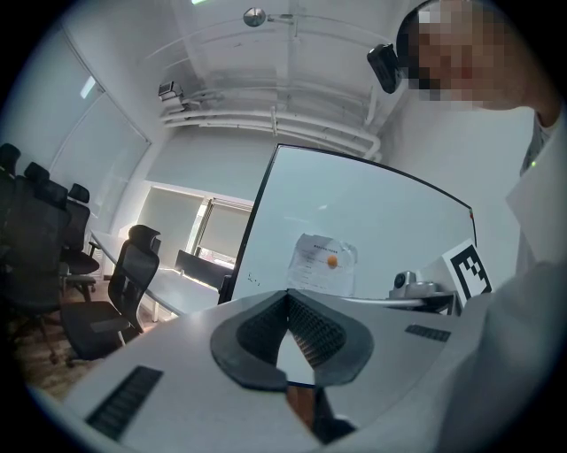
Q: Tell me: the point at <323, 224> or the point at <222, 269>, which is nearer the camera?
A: The point at <323, 224>
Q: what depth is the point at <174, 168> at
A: 1.65 metres
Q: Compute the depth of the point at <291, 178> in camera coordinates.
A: 0.48 metres
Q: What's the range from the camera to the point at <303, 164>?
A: 0.49 metres
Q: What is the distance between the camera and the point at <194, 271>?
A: 1.21 metres
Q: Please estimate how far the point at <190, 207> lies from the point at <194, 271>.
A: 0.93 metres
